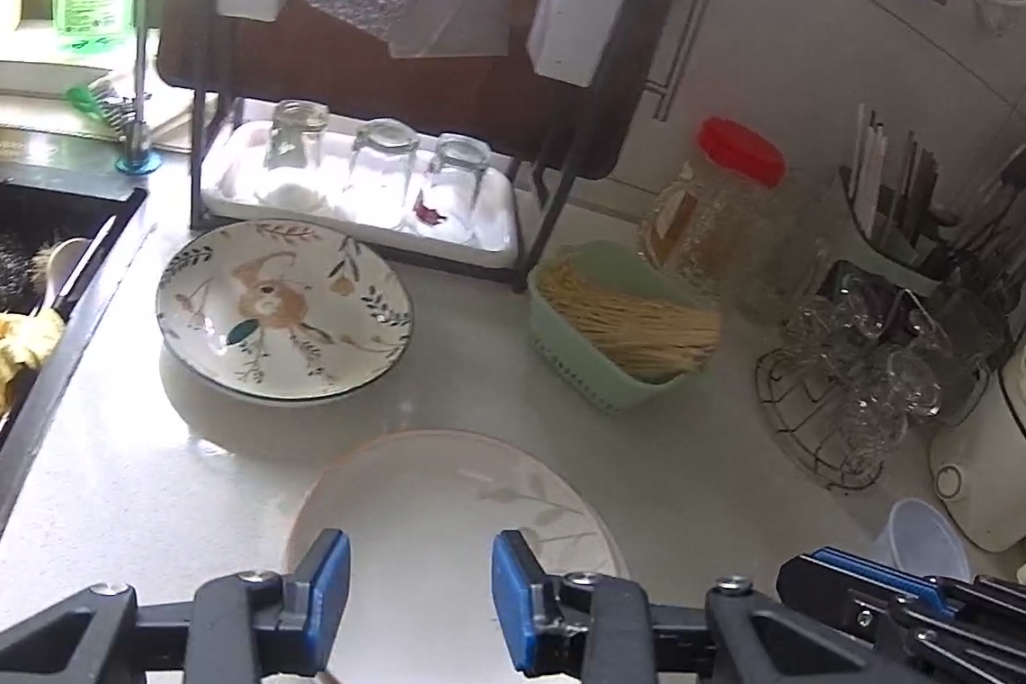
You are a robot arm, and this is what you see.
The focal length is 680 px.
- If the flower-patterned plate near (284,310) stays put, which way does the red-lidded jar go to reach it, right or left?
(A) right
(B) left
- (B) left
- Is a finger opening of 4.6 in wide enough for the flower-patterned plate near (284,310)?
(A) No
(B) Yes
- (A) No
- To get to the flower-patterned plate near (284,310), does the red-lidded jar need to travel up or down in the frame?
(A) up
(B) down
- (B) down
